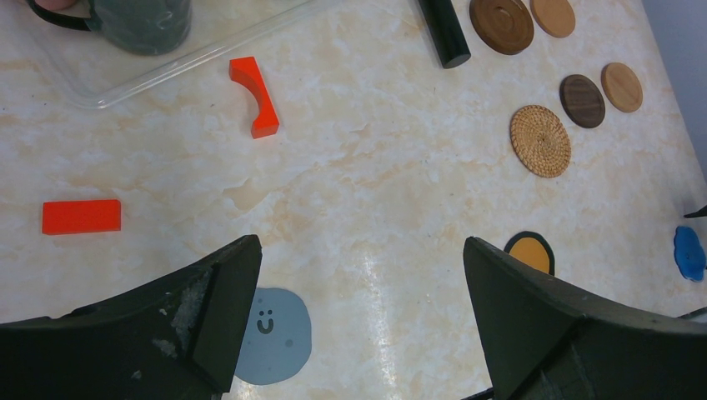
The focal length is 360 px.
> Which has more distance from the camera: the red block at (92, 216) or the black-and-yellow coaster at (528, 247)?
black-and-yellow coaster
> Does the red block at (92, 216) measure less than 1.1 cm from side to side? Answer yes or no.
No
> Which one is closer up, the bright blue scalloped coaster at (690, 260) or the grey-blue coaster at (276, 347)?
grey-blue coaster
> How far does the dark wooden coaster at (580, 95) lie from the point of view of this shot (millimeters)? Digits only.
553
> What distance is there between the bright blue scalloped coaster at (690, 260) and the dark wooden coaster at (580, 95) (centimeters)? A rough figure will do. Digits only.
32
